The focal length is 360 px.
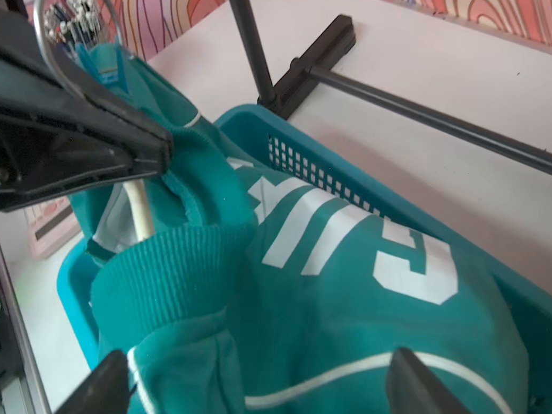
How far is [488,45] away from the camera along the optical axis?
19.69 inches

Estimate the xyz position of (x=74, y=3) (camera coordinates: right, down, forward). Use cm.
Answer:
(-27.8, -25.9, 44.8)

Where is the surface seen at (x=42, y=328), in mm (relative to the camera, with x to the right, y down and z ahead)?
(-283, 135, 432)

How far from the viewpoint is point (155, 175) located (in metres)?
0.15

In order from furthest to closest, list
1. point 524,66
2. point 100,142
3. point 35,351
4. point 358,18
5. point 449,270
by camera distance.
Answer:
point 358,18
point 524,66
point 35,351
point 449,270
point 100,142

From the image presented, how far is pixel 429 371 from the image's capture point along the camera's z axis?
0.09 metres

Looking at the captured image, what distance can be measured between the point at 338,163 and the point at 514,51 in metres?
0.35

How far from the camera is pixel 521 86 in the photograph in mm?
456

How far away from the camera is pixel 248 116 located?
39.8 cm

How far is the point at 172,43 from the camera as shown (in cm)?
66.7

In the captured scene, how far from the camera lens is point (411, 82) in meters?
0.49

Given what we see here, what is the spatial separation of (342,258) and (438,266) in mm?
44

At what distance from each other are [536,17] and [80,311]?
2.132 ft

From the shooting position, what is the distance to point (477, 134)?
411 mm

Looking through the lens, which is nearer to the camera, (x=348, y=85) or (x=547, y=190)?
(x=547, y=190)

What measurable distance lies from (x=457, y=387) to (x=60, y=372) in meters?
0.42

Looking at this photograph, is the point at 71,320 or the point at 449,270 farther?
the point at 71,320
